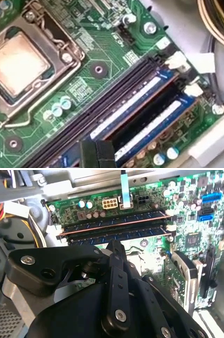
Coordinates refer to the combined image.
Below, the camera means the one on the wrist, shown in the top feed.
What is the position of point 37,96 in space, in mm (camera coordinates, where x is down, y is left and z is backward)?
(8, 48, -205)

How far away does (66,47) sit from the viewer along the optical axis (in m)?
0.203

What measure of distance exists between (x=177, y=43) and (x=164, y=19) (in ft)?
0.063

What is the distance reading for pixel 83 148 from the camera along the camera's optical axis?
14.7cm

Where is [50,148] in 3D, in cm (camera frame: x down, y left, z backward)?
(4.2, 4.0, -20.9)

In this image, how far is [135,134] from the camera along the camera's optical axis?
20.0 cm

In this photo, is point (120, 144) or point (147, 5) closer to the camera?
point (120, 144)

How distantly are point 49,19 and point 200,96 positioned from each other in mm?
114

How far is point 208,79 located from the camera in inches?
8.96

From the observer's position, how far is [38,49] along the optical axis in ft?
0.654

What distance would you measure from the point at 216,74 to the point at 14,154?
151 mm

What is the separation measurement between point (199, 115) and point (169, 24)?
0.065 meters

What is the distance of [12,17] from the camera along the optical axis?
0.642ft

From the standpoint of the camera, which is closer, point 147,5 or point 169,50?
point 169,50

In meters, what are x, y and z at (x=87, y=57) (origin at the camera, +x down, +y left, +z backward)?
(-0.018, 0.016, -0.210)

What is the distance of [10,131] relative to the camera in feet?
0.684

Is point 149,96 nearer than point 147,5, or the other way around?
point 149,96

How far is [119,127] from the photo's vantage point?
0.199 m

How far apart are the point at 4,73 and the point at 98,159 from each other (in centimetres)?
9.4

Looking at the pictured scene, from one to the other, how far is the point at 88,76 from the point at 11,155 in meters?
0.074

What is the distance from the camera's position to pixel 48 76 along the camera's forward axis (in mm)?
204
